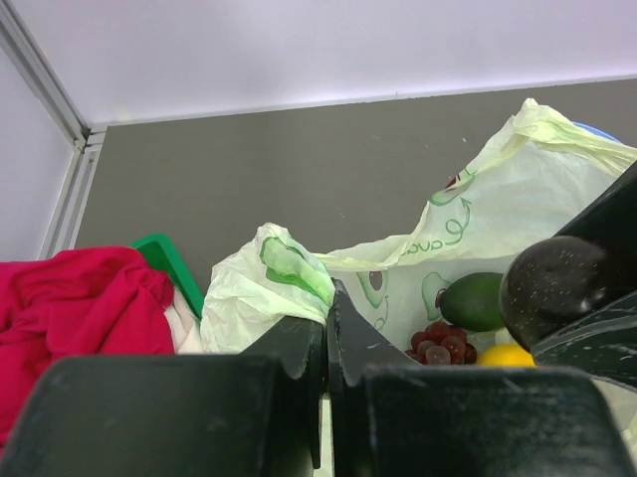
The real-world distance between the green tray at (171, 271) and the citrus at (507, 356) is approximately thirty-three centimetres.
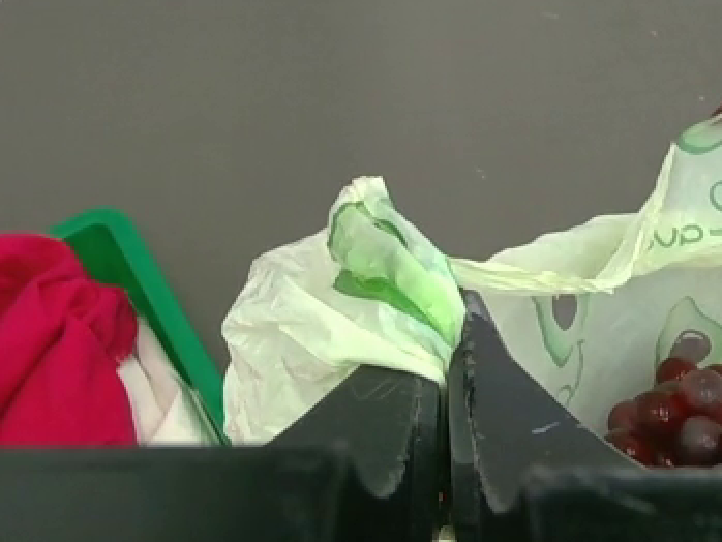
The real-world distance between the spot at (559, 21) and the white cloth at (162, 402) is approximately thirty-nine centimetres.
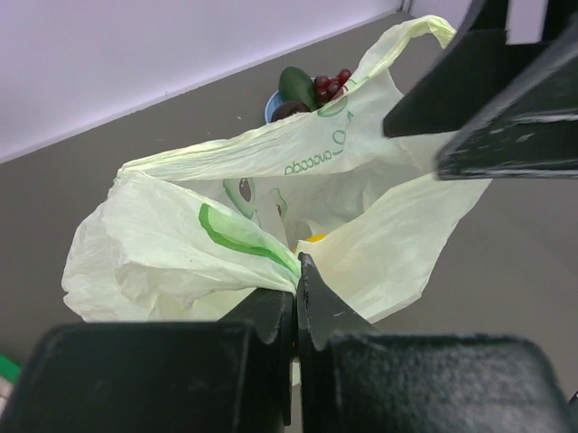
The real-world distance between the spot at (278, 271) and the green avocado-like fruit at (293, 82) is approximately fifty-one centimetres.
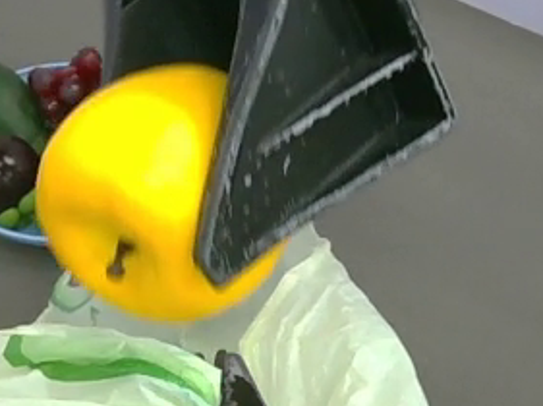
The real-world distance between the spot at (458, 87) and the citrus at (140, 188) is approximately fifty-nine centimetres.
